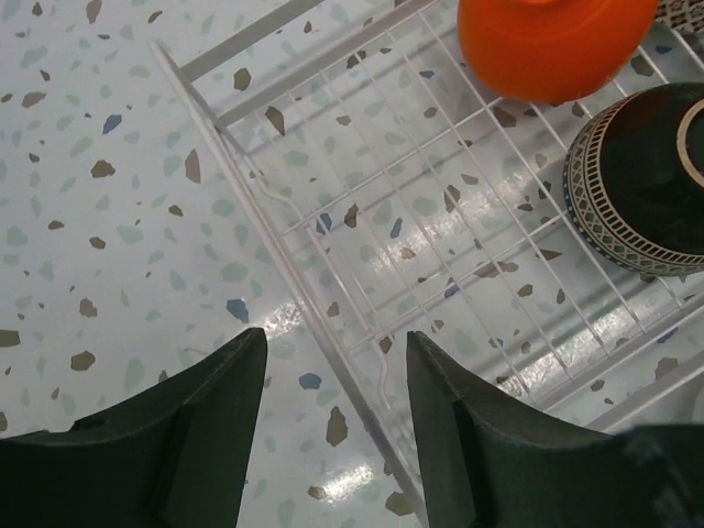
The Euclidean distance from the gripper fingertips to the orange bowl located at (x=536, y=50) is 7.8 inches.
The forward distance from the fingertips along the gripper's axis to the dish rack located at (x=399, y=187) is 6.9 inches.
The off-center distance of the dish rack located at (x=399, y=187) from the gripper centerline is 1.6 inches to the right.
